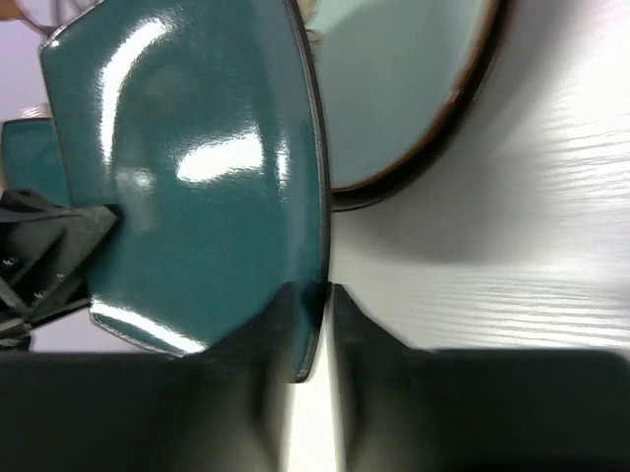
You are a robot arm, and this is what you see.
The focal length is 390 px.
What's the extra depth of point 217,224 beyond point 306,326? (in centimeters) 3.5cm
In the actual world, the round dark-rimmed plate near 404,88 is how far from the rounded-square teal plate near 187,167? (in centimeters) 11.3cm
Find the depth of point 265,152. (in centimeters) 15.1cm
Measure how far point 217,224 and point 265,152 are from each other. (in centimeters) 4.7cm
